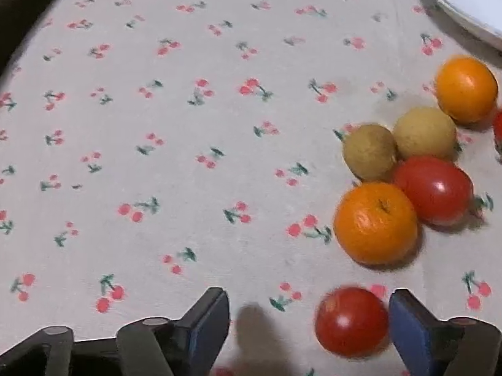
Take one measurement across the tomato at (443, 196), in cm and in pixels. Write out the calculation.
Actual size ≈ 3.4 cm
Opposite edges: (414, 156), (460, 220)
Apparent size = √((460 - 414)² + (220 - 156)²) = 79 px
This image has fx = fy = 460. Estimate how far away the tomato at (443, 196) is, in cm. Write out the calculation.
Distance from the camera = focal length × actual size / apparent size = 460 × 3.4 / 79 = 19.8 cm
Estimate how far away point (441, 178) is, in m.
0.189
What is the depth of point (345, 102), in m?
0.243
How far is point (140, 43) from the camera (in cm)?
26.6
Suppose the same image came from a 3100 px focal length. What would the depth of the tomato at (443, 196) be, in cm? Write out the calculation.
Distance from the camera = focal length × actual size / apparent size = 3100 × 3.4 / 79 = 133.4 cm
